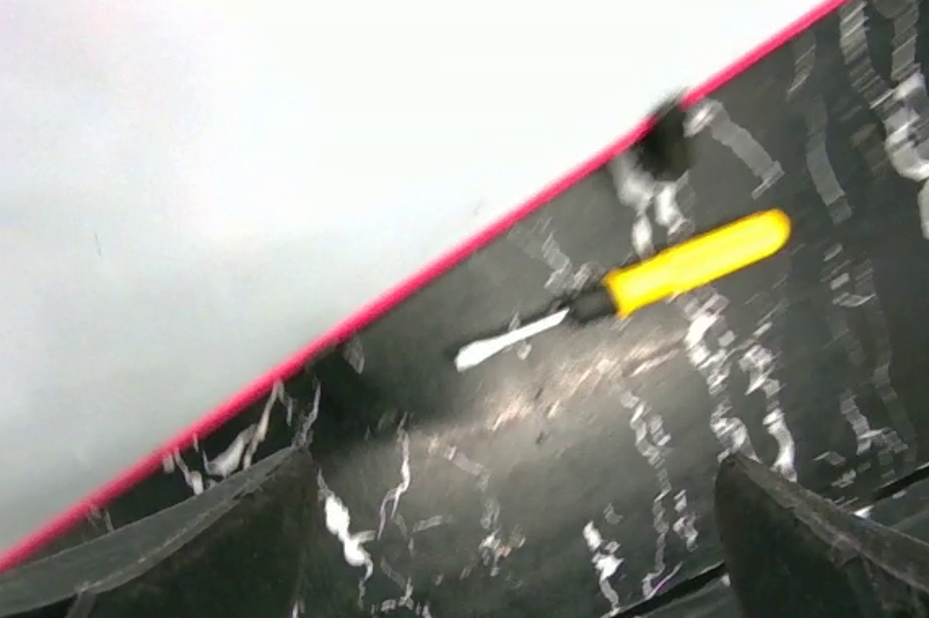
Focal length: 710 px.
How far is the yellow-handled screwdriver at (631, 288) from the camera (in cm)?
29.7
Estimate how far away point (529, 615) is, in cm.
30.5
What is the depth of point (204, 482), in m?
0.267
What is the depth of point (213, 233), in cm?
24.8
